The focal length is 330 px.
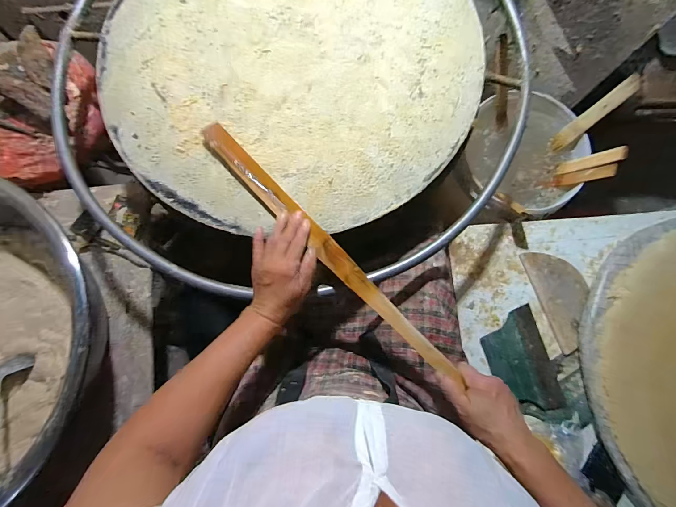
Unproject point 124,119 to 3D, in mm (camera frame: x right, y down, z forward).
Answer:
(-346, -216, 538)

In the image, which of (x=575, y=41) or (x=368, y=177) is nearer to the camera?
(x=368, y=177)

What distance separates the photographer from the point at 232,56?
21.77 inches

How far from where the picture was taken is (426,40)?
559mm

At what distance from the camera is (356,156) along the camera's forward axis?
0.52m

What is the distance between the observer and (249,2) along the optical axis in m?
0.58

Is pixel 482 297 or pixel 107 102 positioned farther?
pixel 482 297

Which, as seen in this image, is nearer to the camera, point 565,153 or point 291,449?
point 291,449

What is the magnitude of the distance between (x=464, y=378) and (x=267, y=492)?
311 millimetres

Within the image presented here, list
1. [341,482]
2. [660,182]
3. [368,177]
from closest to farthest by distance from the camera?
[341,482] < [368,177] < [660,182]

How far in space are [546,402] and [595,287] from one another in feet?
0.82

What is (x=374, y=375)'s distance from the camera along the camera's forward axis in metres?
0.51

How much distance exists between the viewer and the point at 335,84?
1.779 feet

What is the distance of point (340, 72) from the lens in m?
0.55

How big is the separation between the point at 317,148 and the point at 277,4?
0.905ft

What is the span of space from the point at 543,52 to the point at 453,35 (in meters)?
0.41

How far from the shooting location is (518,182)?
0.75m

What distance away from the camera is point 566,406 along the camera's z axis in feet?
2.03

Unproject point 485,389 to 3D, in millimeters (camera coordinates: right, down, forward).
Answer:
(193, 177, 422)

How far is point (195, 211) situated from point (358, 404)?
1.223ft

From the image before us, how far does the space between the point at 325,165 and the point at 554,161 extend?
0.58 m

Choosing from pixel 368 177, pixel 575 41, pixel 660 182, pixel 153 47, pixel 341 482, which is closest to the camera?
pixel 341 482

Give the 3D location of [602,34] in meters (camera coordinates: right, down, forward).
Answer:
(0.569, -0.469, 0.712)
